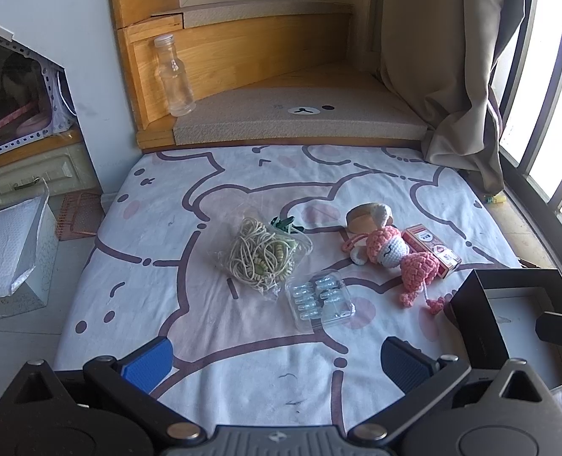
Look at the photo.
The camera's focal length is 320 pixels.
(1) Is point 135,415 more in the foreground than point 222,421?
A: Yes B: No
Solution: A
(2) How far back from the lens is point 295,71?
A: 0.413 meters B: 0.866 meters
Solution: B
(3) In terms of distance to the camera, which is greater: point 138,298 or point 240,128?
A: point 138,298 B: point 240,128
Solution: B
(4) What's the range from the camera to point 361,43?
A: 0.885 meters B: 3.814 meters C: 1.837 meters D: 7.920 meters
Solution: A
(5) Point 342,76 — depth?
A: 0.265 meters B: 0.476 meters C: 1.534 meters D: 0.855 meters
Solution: D
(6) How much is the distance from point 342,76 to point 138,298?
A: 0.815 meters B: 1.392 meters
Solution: A
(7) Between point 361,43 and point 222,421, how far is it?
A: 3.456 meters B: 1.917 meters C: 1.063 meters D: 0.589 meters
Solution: C
